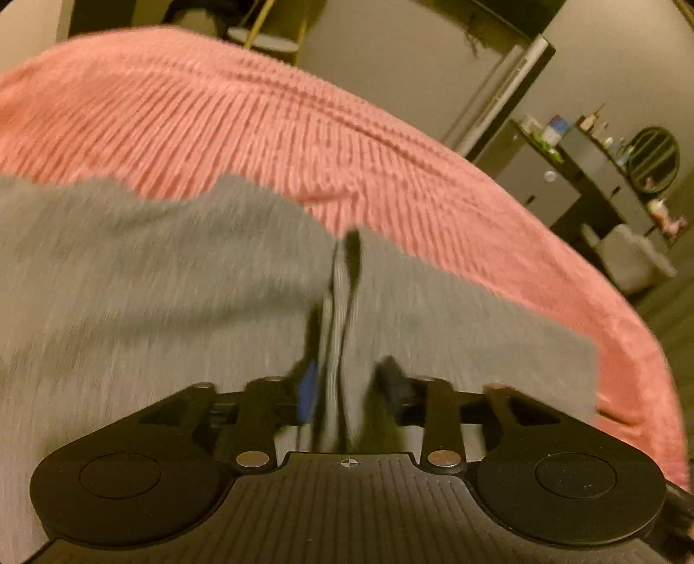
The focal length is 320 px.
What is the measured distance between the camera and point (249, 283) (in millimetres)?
153

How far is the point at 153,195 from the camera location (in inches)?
7.95

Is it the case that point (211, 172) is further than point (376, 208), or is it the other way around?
point (376, 208)

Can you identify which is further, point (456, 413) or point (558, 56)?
point (558, 56)

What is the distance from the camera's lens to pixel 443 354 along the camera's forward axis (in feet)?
0.56

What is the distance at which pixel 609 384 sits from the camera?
1.110ft

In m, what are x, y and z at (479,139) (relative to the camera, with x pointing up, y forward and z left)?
(0.744, 1.407, -0.661)

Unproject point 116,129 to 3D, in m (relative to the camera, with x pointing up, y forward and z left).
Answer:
(0.149, 0.218, 0.217)

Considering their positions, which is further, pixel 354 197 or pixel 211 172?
pixel 354 197

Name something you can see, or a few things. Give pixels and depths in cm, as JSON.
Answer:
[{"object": "grey pants", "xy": [152, 282], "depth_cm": 13.4}]

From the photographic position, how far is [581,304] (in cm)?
42.7

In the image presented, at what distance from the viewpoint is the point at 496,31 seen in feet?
3.85

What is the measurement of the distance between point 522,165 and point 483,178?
3.309 feet

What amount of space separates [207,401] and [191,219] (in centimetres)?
11.3

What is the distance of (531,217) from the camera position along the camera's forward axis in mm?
527

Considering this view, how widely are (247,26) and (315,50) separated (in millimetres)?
432

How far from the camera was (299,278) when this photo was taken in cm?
16.5

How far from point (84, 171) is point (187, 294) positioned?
174 mm
